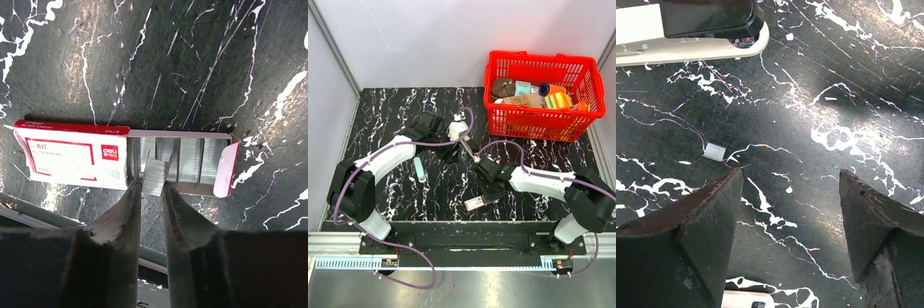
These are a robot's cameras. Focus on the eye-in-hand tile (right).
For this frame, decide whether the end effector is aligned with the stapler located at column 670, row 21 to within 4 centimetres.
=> no
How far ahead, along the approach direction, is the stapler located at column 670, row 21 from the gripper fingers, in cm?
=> 9.5 centimetres ahead.
